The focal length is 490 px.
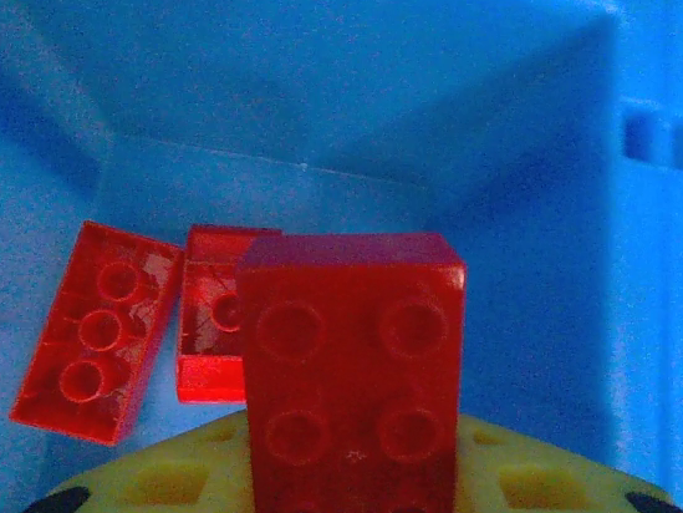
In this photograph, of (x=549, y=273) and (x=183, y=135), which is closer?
(x=549, y=273)

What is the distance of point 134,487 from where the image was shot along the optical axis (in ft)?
0.21

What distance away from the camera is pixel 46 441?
163mm

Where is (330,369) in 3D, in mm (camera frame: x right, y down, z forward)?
(-2, 15, 65)

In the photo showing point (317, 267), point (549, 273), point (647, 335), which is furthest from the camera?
point (549, 273)

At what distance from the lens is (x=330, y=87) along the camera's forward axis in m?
0.13

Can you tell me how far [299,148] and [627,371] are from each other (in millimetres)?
126

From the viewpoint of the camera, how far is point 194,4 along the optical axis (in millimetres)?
106

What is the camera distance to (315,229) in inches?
7.37

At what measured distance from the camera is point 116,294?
0.15 metres

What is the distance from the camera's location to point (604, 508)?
0.06m

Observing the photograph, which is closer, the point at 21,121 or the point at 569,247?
the point at 569,247

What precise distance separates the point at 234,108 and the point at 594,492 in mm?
135

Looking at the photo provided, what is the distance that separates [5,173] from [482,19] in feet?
0.39

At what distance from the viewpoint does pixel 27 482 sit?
0.515 feet

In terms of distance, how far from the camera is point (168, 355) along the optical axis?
0.17 metres

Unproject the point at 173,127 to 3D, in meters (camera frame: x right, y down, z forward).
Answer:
(-0.059, -0.045, 0.171)

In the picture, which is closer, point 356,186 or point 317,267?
point 317,267

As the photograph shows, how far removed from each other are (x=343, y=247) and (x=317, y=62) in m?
0.07

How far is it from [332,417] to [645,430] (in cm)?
5.5

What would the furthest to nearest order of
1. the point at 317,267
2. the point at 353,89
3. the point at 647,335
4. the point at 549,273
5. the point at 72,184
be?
the point at 72,184, the point at 353,89, the point at 549,273, the point at 647,335, the point at 317,267

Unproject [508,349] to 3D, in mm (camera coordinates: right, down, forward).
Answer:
(42, 23, 120)

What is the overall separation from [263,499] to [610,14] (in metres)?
0.11
